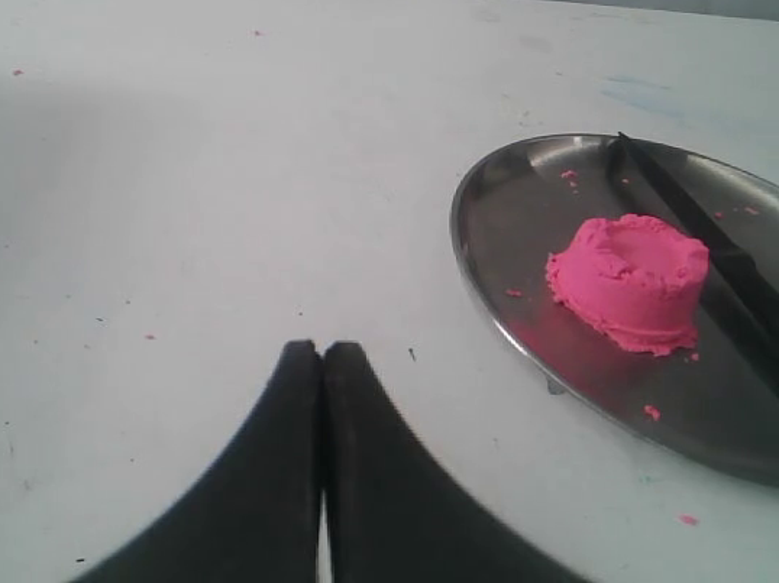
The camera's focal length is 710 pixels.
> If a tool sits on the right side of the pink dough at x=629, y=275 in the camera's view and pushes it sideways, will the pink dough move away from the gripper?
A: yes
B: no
B
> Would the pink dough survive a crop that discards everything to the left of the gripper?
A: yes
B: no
A
